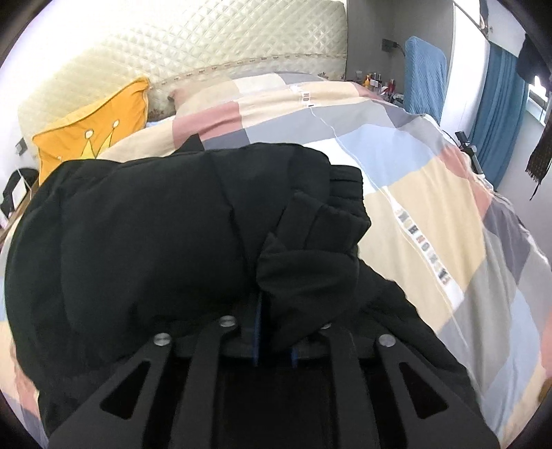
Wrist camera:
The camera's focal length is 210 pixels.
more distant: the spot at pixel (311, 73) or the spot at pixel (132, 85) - the spot at pixel (311, 73)
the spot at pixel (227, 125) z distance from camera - 475 millimetres
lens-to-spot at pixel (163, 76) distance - 616 millimetres
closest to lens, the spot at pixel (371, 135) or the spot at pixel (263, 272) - the spot at pixel (263, 272)
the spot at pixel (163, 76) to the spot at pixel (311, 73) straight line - 677 millimetres
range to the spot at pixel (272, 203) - 104 millimetres
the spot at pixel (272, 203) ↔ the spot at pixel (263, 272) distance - 34 millimetres
